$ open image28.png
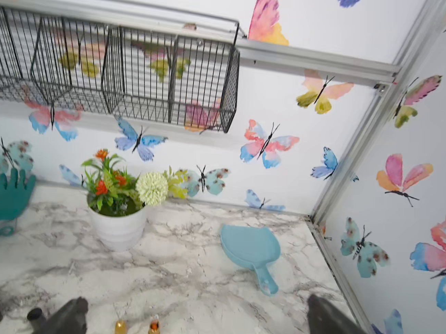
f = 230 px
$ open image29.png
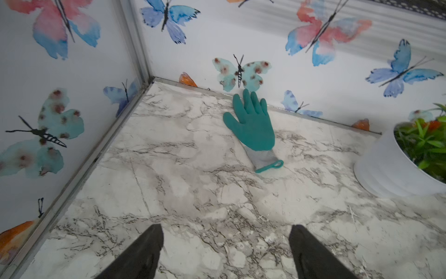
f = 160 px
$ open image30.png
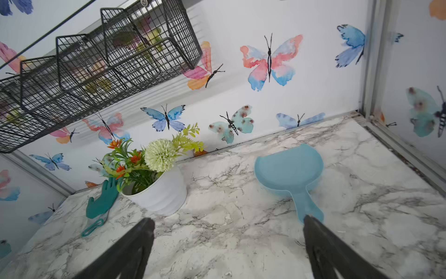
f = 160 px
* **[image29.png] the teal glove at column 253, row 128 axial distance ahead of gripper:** 29.2 cm.
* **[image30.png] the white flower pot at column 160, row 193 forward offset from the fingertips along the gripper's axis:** 18.8 cm.
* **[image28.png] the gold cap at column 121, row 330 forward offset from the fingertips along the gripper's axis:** 16.7 cm.
